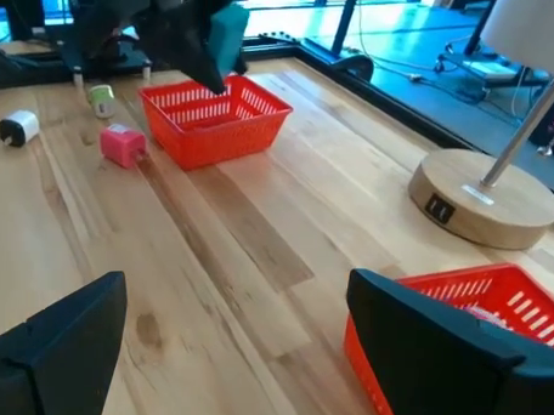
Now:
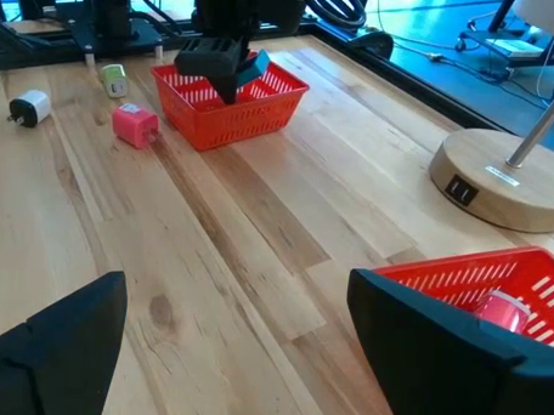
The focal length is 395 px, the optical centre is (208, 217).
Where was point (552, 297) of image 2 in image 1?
[526, 312]
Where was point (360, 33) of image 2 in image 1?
[342, 54]
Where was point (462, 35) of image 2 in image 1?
[440, 57]
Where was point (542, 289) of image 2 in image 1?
[517, 304]
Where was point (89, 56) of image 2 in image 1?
[77, 76]
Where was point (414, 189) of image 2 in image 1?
[395, 208]
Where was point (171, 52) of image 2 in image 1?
[159, 73]
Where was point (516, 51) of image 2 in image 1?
[491, 73]
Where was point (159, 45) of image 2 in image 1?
[147, 66]
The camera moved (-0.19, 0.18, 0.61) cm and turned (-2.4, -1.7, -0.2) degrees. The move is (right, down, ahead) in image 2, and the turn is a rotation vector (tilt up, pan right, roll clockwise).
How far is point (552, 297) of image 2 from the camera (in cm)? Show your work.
In image 1: (526, 312)
Lens distortion: small
Without the rotation = (526, 312) rotated by (2.4, 1.7, 0.2) degrees = (542, 298)
Parallax in x = 542 - 552 = -10 px
Pixels from centre = 542 - 208 = 334 px
Depth = (focal length * move right - pixels from centre * move ahead) / parallax = (395 * (-0.19) - 334 * 0.61) / (-10) = (-75.05 - 203.74) / (-10) = -278.79 / (-10) = 27.9 cm
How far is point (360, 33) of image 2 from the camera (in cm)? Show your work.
In image 1: (342, 54)
Lens distortion: small
Without the rotation = (342, 54) rotated by (2.4, 1.7, 0.2) degrees = (358, 33)
Parallax in x = 358 - 360 = -2 px, too small to triangulate
Estimated depth ≈ 68.9 cm
